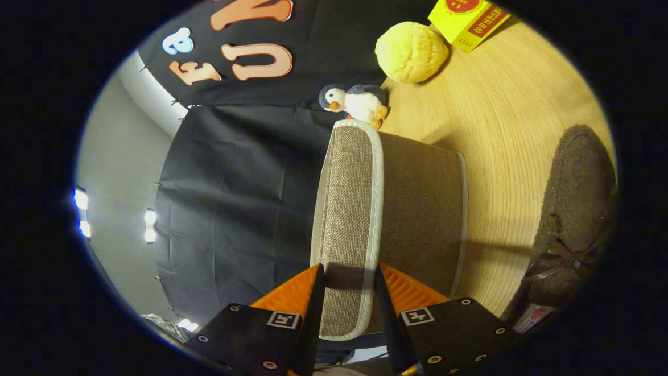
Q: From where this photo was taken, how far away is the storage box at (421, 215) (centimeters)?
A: 16.4 cm
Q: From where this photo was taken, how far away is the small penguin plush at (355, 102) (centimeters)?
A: 48.3 cm
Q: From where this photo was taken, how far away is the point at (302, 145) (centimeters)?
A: 101.8 cm
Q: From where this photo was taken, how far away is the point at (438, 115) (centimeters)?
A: 26.7 cm
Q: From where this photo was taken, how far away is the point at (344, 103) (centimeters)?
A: 49.8 cm
